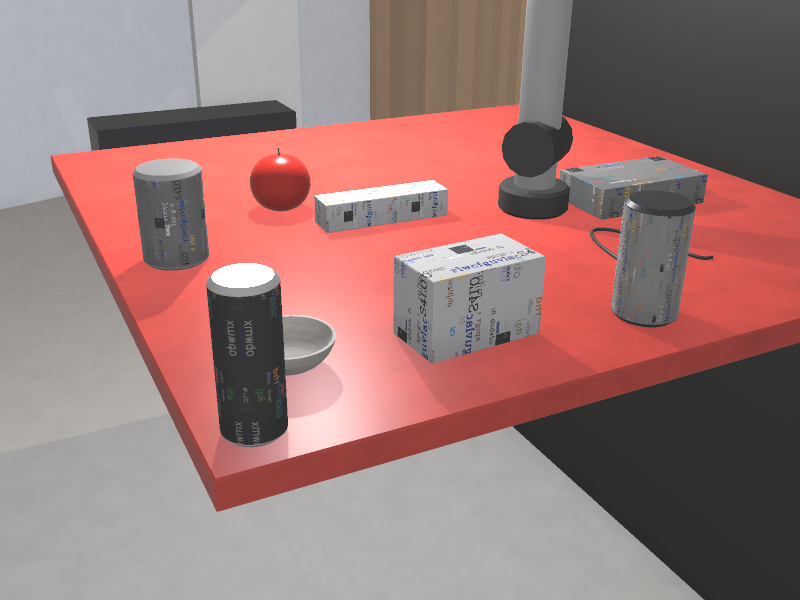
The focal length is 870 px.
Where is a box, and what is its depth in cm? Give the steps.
Pixel: (467, 296)
Edges: (393, 313), (543, 282)
Span in the image = √((543 − 393)² + (313 − 282)²) = 153 px
Real span ≈ 14.4 cm
Depth = focal length × real span ÷ span in the image = 870 × 14.4 ÷ 153 = 81.9 cm
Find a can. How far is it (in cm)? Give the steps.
Pixel: (248, 353)
Edges: (242, 263), (252, 446)
Span in the image = √((252 − 242)² + (446 − 263)²) = 183 px
Real span ≈ 13.9 cm
Depth = focal length × real span ÷ span in the image = 870 × 13.9 ÷ 183 = 66.1 cm
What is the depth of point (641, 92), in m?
1.46
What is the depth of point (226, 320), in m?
0.61
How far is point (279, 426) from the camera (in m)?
0.66
